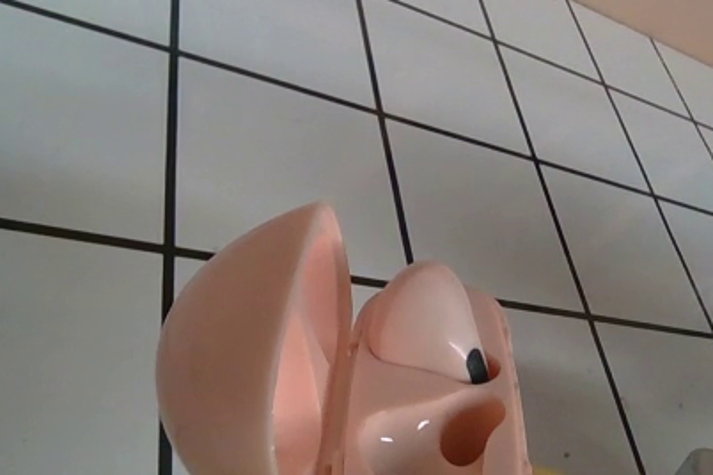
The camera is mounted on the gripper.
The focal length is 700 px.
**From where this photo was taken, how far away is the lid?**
67 millimetres.

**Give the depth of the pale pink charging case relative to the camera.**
70 millimetres.

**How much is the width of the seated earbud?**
13 millimetres.

